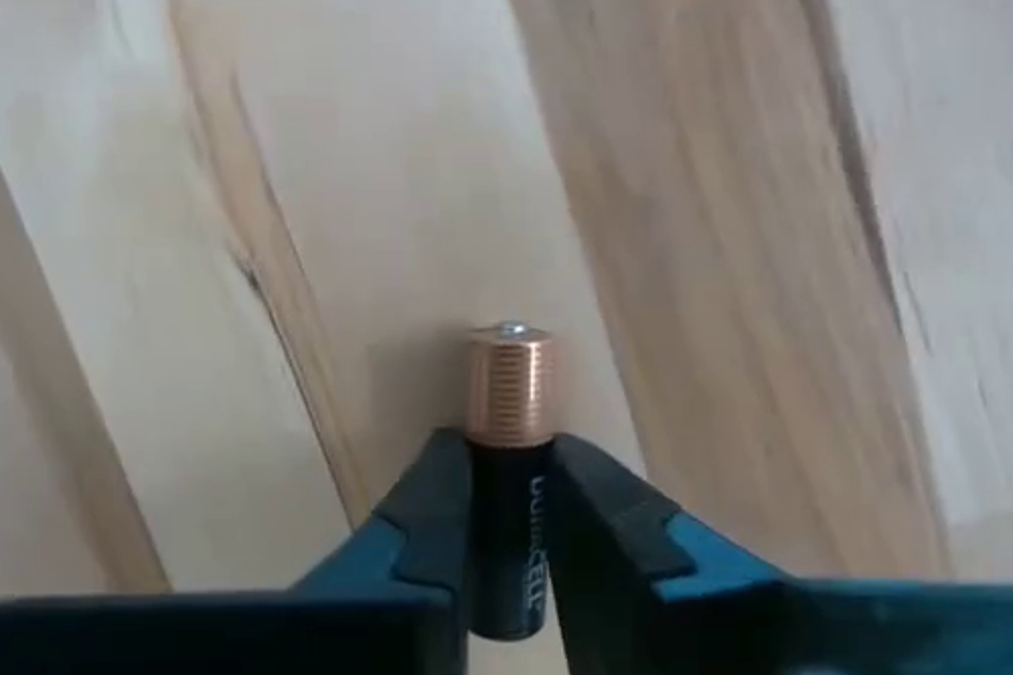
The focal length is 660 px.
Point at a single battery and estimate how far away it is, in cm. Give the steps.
Pixel: (505, 414)
Edge pixels: (509, 323), (509, 639)
Size in pixels = 639 − 323 = 316 px
Physical size ≈ 4.6 cm
Distance from the camera = focal length × physical size / size in pixels = 660 × 4.6 / 316 = 9.6 cm
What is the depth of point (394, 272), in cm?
9.3
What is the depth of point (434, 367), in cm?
9.6
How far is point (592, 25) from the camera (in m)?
0.086
